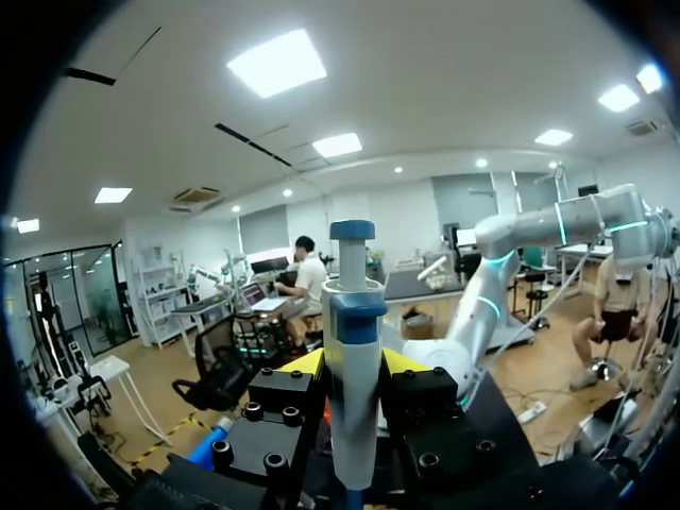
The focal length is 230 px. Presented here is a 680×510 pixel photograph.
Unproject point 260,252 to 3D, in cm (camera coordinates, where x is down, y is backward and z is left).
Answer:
(-35.6, -579.2, 244.3)

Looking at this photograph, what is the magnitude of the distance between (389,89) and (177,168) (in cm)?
265.0

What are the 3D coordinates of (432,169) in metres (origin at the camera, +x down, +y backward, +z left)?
(-2.067, -4.322, -1.766)

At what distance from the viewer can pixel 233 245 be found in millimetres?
5852

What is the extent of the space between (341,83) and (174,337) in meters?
4.946

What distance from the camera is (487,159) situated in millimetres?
3668

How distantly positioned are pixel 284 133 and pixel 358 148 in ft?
4.051

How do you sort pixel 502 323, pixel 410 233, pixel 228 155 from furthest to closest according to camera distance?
pixel 410 233 > pixel 228 155 > pixel 502 323

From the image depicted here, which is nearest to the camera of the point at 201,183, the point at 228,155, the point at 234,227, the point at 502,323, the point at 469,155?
the point at 502,323

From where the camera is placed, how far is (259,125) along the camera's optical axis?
190.6 centimetres

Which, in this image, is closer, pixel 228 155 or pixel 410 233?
pixel 228 155

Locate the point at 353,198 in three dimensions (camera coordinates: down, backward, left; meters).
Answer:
(-1.595, -5.191, -0.058)

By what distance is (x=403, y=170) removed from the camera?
426.5cm

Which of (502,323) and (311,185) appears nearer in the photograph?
(502,323)

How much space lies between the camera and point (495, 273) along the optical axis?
0.458 meters

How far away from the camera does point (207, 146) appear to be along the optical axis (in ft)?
6.230

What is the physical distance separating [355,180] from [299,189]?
1214 millimetres

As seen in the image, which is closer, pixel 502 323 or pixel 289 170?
pixel 502 323

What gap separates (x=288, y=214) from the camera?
18.287 feet

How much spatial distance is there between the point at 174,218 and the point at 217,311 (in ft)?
7.811

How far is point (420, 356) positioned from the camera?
11.78 inches

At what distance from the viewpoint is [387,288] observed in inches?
84.45

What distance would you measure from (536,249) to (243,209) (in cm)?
581.6
